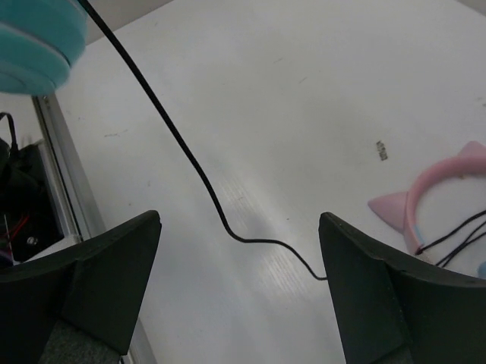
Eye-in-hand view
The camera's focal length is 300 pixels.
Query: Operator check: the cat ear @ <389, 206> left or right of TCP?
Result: right
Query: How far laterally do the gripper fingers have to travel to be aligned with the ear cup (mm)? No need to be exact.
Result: left by 90 mm
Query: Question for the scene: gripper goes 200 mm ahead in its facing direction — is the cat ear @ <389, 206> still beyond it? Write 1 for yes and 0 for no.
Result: 0
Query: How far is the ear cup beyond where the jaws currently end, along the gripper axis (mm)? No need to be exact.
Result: approximately 58 mm
